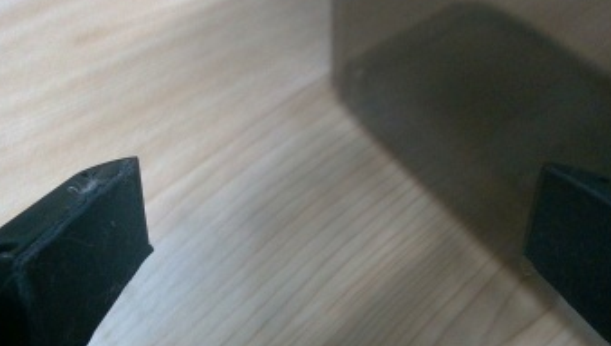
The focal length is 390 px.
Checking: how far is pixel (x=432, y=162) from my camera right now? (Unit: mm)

172 millimeters

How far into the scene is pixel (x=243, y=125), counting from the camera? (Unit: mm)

178 millimeters

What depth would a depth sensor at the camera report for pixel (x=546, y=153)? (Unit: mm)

177 millimeters

